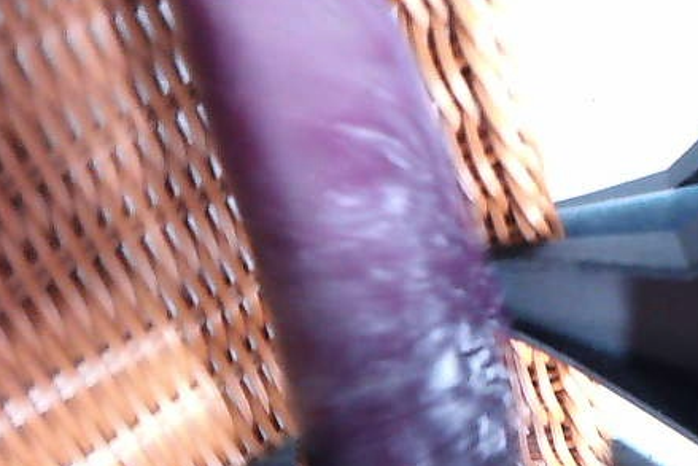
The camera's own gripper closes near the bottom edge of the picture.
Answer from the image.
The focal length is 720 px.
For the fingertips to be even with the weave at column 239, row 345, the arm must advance 65 millimetres.
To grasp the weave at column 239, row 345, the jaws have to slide left.
